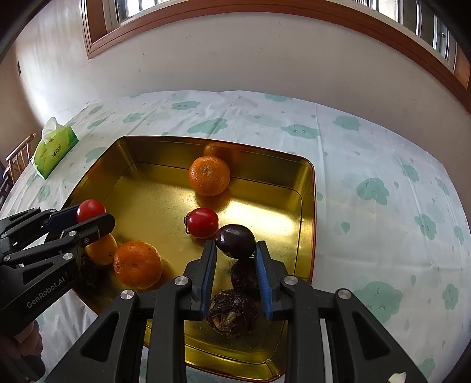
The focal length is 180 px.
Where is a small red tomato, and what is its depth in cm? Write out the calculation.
Location: (202, 222)
Endpoints: (184, 223), (218, 223)
Size in the image = 218 - 184 = 34 px
Real size ≈ 3.0 cm
Depth = focal length · real size / size in the image = 180 · 3.0 / 34 = 15.9 cm
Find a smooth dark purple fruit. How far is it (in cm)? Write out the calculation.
Location: (234, 239)
Endpoints: (215, 241), (255, 241)
Size in the image = 255 - 215 = 40 px
Real size ≈ 2.6 cm
Depth = focal length · real size / size in the image = 180 · 2.6 / 40 = 11.7 cm
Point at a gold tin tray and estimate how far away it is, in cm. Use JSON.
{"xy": [139, 178], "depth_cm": 21.6}
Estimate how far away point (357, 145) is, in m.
0.254
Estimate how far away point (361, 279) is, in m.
0.131
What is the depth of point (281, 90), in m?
0.438
